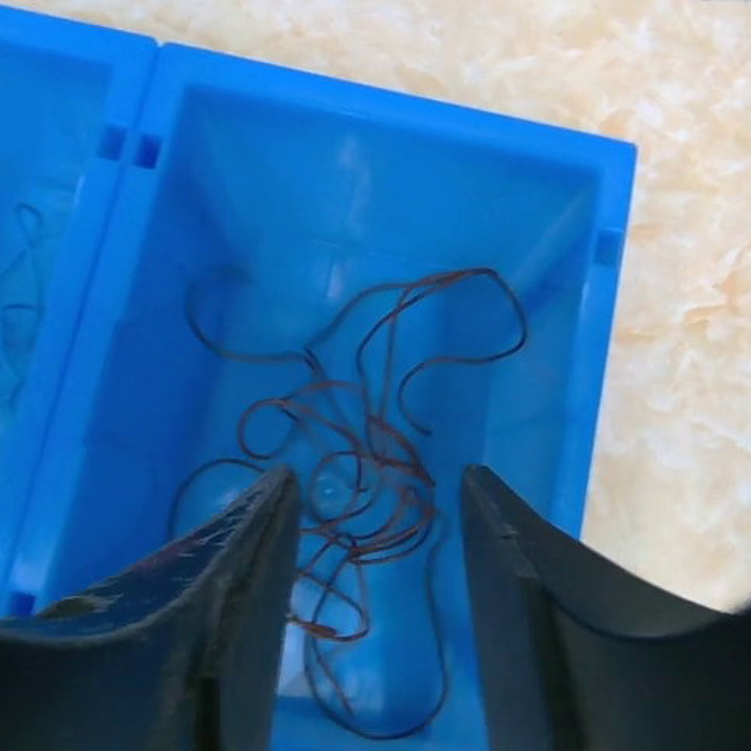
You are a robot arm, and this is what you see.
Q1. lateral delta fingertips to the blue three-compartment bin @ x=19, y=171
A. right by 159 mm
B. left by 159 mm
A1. B. left by 159 mm

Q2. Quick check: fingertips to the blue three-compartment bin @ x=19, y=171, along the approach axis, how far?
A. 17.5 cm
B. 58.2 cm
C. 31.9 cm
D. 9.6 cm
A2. A. 17.5 cm

